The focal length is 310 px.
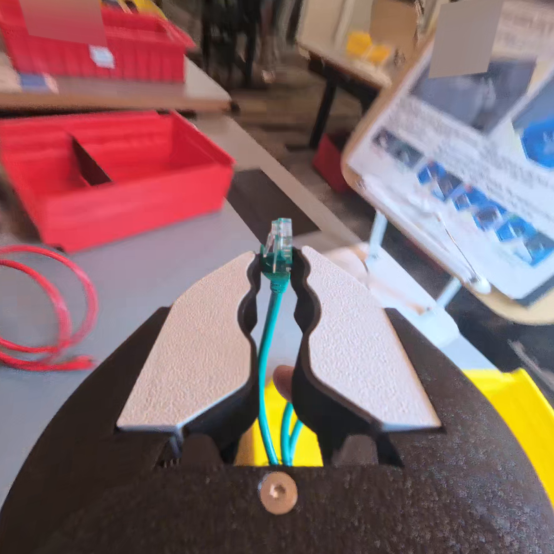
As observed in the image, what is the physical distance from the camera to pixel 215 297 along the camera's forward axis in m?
0.099

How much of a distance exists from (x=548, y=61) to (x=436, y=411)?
0.417 meters

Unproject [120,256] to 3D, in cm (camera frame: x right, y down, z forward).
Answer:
(-23.1, -3.0, 45.9)

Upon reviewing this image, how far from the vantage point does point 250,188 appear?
2.183ft

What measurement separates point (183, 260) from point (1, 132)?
1.053ft

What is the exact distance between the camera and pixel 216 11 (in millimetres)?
3138

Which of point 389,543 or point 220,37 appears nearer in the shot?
point 389,543

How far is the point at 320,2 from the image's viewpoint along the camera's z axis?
15.401ft

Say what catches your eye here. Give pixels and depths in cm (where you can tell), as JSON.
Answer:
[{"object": "green cord", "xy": [265, 353]}, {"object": "plug", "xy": [279, 233], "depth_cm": 13.1}]

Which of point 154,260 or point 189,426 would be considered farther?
point 154,260

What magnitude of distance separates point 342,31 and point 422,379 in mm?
5733

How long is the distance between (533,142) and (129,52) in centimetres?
87.2

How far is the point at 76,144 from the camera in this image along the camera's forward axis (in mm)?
508

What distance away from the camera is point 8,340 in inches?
13.53

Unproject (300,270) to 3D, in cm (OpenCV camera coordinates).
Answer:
(0.9, -0.3, 11.5)

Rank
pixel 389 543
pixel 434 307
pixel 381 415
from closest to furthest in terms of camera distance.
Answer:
pixel 389 543 → pixel 381 415 → pixel 434 307

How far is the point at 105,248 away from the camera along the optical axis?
466 millimetres

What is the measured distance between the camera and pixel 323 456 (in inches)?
11.74
